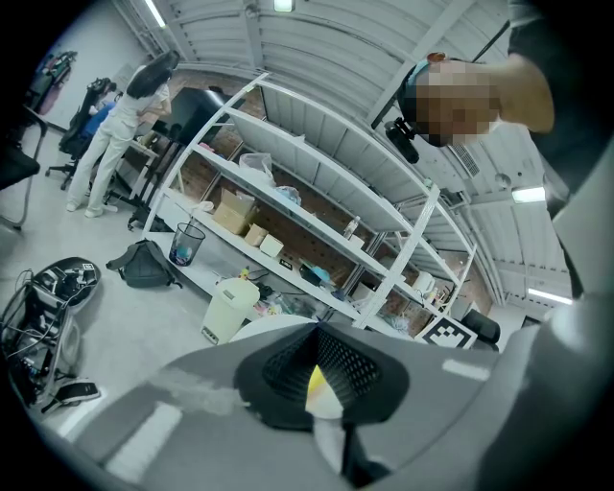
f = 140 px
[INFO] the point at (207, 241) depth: 1.36 m
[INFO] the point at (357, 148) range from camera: 1.12 m
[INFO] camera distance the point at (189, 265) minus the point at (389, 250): -0.72 m
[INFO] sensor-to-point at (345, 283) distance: 1.59 m
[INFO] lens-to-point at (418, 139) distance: 1.13 m
